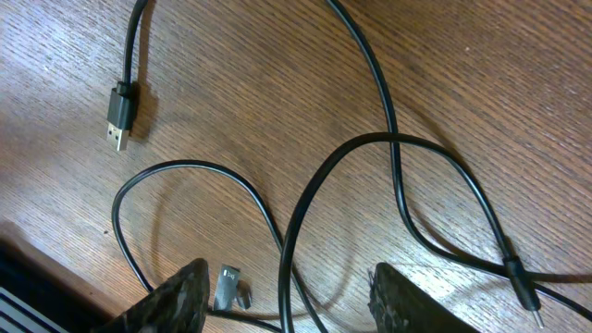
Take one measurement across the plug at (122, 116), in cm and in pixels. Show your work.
Real span: about 1.3 cm
Edges: (107, 114), (134, 118)
Apparent span = sqrt((134 - 107)^2 + (118 - 114)^2) = 27 px
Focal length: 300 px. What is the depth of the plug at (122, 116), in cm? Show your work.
Distance from the camera = focal length * real span / apparent span = 300 * 1.3 / 27 = 14.4 cm
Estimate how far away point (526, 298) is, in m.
0.13
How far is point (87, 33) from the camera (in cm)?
14.9
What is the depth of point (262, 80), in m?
0.14
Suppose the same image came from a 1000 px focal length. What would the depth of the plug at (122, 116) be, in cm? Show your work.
Distance from the camera = focal length * real span / apparent span = 1000 * 1.3 / 27 = 48.1 cm
